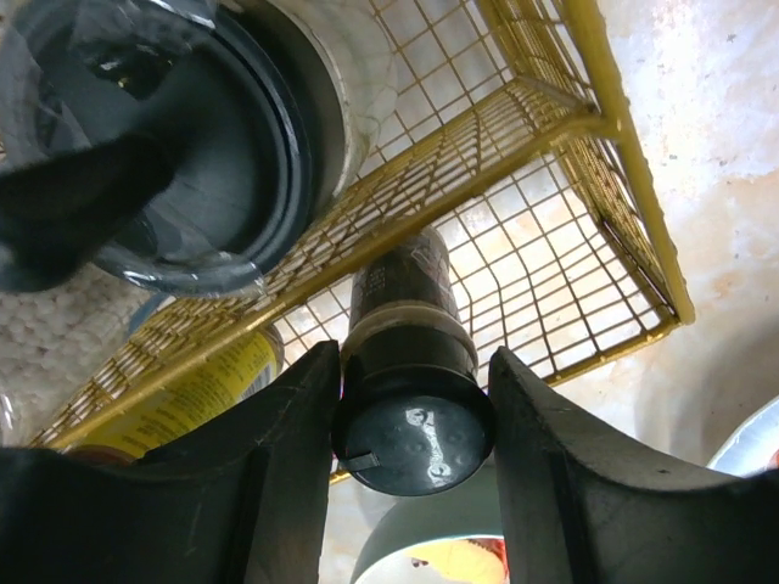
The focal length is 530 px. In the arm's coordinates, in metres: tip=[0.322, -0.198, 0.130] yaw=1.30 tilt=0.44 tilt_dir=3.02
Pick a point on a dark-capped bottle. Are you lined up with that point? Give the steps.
Dark-capped bottle: pixel (413, 428)
Where the gripper would land: (411, 360)
Offset right in the picture ~ 0.003 m
Offset up in the picture ~ 0.001 m
Picture right, in the arm's axes = (cos(yaw), sin(yaw)) = (cos(1.30), sin(1.30)) = (0.267, 0.964)
Picture up, in the arm's axes = (-sin(yaw), cos(yaw)) = (-0.964, 0.267)
Move = offset right * picture right + offset up * picture up = 0.003 * (0.267, 0.964) + 0.001 * (-0.964, 0.267) = (0.000, 0.003) m
Goal = tip + move = (0.322, -0.198) + (0.000, 0.003) = (0.322, -0.195) m
Length of the move = sqrt(0.000**2 + 0.003**2) = 0.003 m
Lined up (within 0.02 m)? 0.003 < 0.02, so yes
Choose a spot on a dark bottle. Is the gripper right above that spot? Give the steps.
Dark bottle: pixel (410, 319)
Where the gripper would land: (411, 360)
Offset right in the picture ~ 0.000 m
Offset up in the picture ~ 0.016 m
Picture right, in the arm's axes = (cos(yaw), sin(yaw)) = (cos(1.30), sin(1.30)) = (0.267, 0.964)
Picture up, in the arm's axes = (-sin(yaw), cos(yaw)) = (-0.964, 0.267)
Move = offset right * picture right + offset up * picture up = 0.000 * (0.267, 0.964) + 0.016 * (-0.964, 0.267) = (-0.015, 0.004) m
Goal = tip + move = (0.322, -0.198) + (-0.015, 0.004) = (0.307, -0.194) m
Length of the move = sqrt((-0.015)**2 + 0.004**2) = 0.016 m
Lined up (within 0.02 m)? 0.016 < 0.02, so yes
